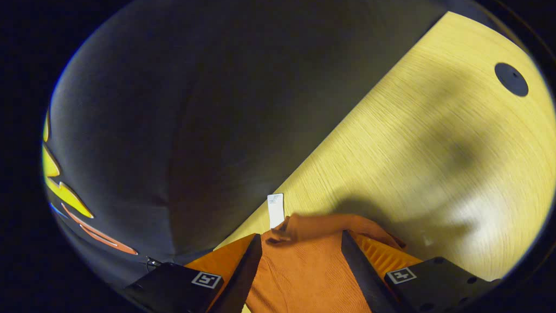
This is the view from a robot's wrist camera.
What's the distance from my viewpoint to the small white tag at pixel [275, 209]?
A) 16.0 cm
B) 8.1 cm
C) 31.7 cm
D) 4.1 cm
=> C
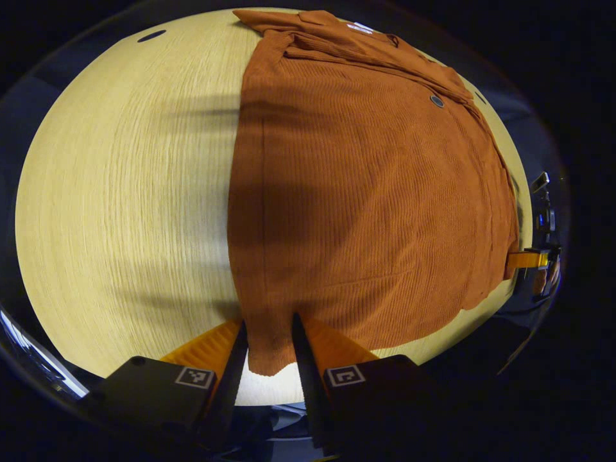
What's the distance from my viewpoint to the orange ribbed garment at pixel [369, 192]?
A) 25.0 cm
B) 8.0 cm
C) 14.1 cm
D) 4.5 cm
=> C
